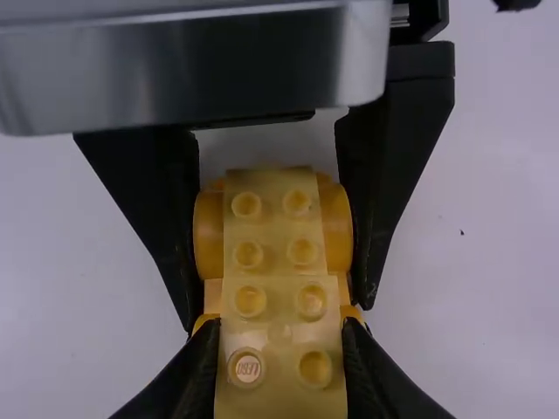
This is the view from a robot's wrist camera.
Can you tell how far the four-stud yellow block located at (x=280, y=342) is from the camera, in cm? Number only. 8.6
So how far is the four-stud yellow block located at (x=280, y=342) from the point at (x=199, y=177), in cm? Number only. 9.7
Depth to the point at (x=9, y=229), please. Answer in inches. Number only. 5.8
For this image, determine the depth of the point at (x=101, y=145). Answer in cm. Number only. 8.8
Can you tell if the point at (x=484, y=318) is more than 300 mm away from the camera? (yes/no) no
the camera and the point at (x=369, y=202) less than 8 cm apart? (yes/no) no
